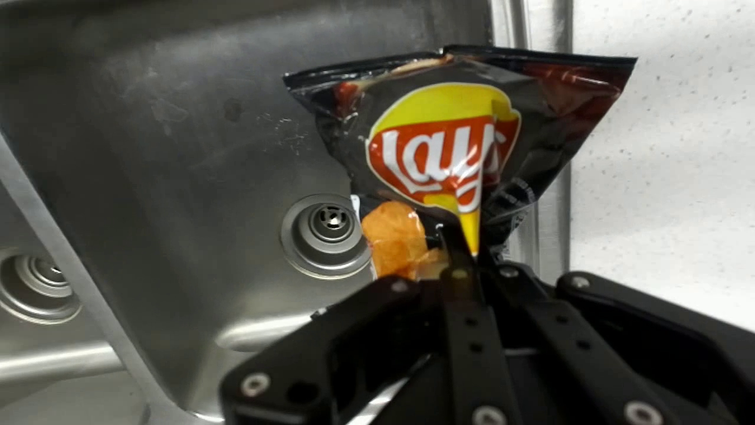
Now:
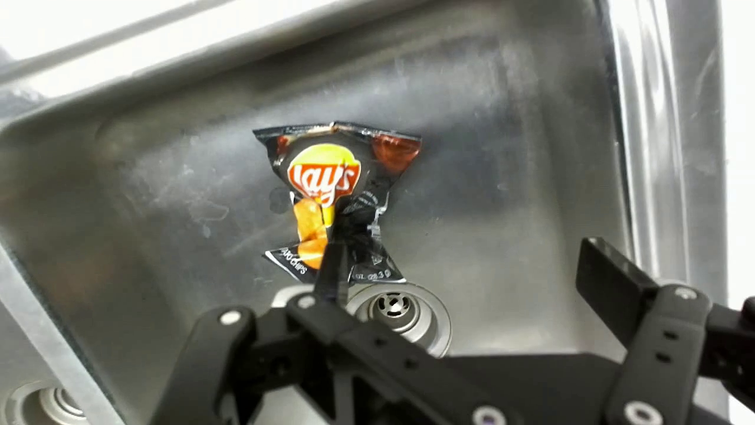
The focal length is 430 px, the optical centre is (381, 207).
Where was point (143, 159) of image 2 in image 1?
[111, 57]
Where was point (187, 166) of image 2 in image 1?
[152, 69]
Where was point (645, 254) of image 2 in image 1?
hidden
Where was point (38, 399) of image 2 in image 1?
[14, 267]
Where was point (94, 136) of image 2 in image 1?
[67, 29]
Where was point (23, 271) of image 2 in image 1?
[4, 136]
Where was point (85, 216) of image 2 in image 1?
[58, 100]
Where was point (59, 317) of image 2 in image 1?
[34, 179]
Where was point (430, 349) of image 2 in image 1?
[357, 256]
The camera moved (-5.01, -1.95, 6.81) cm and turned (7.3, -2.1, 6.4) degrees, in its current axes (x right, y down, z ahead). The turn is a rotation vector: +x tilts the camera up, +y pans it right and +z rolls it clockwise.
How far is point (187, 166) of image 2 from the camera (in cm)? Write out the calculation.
Same point in image 1: (152, 69)
Lens distortion: small
Corrected for the turn = (152, 69) rotated by (-7.3, 2.1, -6.4) degrees = (168, 153)
Disparity in x = 168 − 187 = -19 px
Pixels from centre = 168 − 381 = -213 px
Depth = (focal length × move right − pixels from centre × move ahead) ÷ disparity = (430 × (-5.01) − (-213) × 6.81) ÷ (-19) = (-2154.3 − (-1450.53)) ÷ (-19) = -703.77 ÷ (-19) = 37.0 cm
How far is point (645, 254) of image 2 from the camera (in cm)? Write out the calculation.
Same point in image 1: hidden, so can't triangulate
Depth ≈ 26.0 cm
